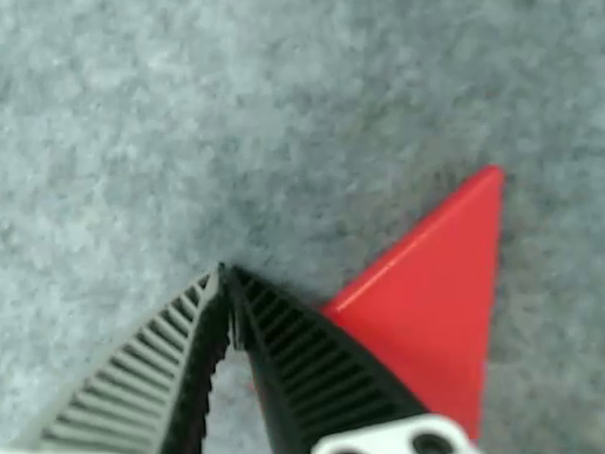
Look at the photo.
whats closer to the camera point (319, 405) or point (123, 280)
A. point (319, 405) B. point (123, 280)
Answer: A
